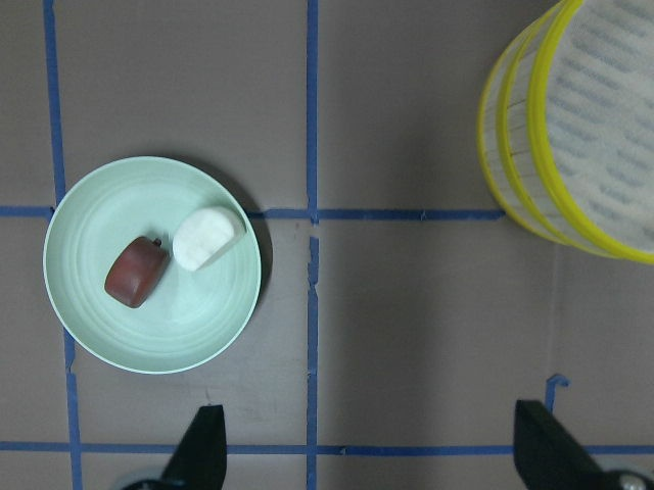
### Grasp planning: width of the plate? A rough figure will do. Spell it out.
one hundred ninety-eight millimetres

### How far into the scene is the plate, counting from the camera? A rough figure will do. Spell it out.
four hundred sixty-one millimetres

